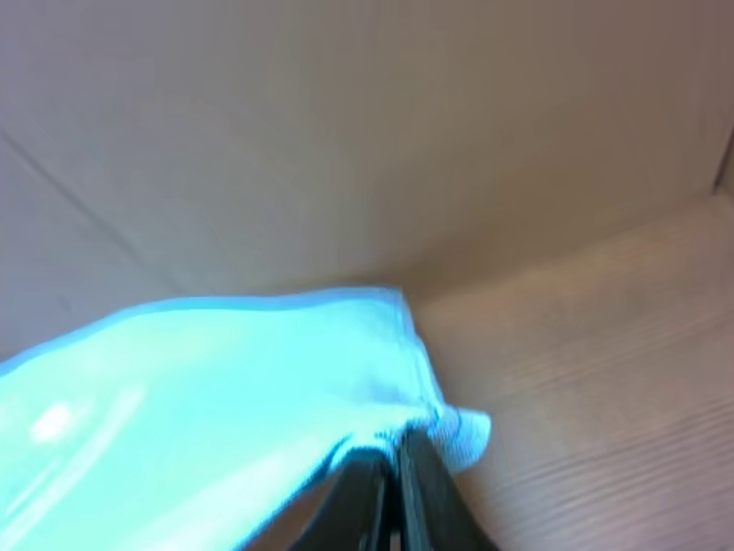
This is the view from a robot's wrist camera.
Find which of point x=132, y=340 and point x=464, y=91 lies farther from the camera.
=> Point x=132, y=340.
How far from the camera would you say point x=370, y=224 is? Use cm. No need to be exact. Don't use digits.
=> Fifty-four centimetres.
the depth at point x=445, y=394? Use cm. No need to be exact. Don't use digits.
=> Sixty-one centimetres.
